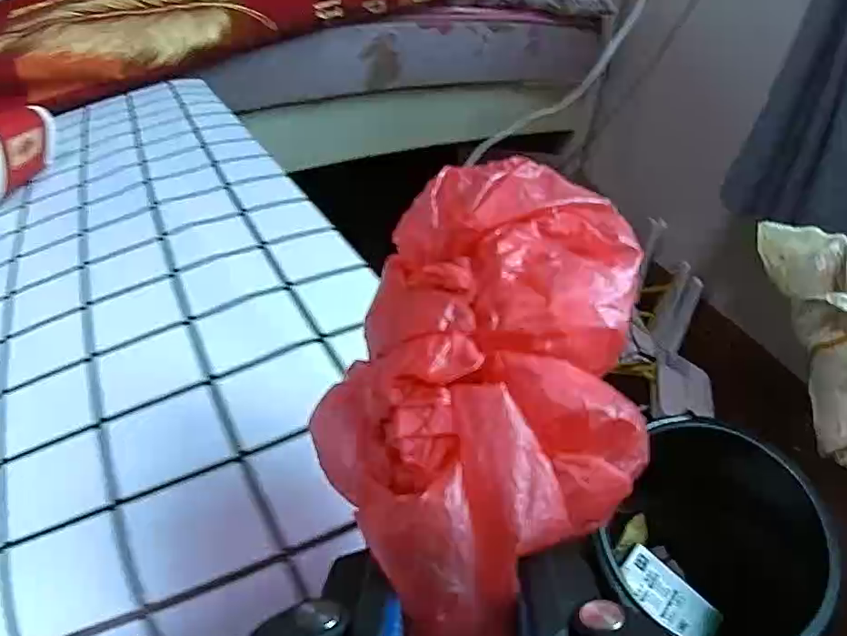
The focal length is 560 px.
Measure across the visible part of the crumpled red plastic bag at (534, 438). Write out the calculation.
Real span: about 5.6 cm
Edges: (361, 361), (634, 483)
Apparent span = sqrt((634 - 361)^2 + (483 - 361)^2) = 299 px
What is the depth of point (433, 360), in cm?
9.6
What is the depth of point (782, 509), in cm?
46.5
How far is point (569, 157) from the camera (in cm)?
101.6
